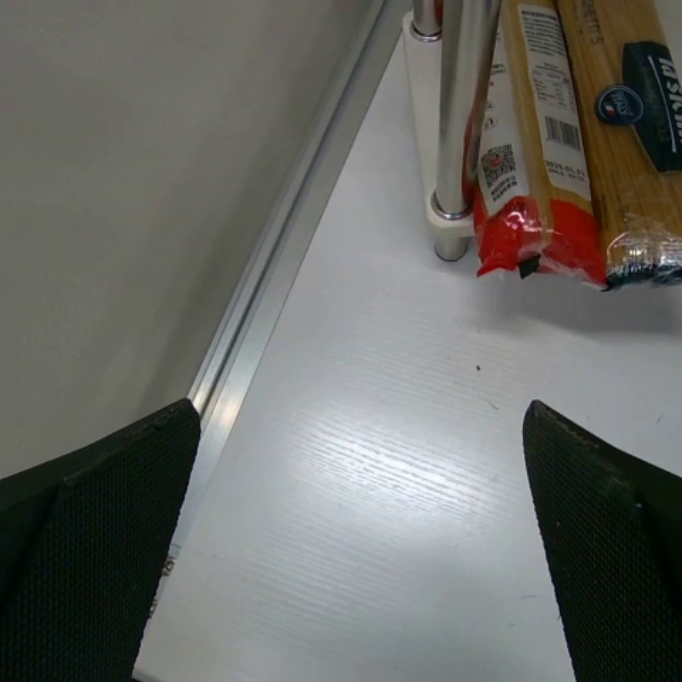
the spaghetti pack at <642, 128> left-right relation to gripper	right
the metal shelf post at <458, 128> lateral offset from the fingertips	0.05 m right
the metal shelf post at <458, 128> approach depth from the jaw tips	0.19 m
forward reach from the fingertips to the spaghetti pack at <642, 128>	0.24 m
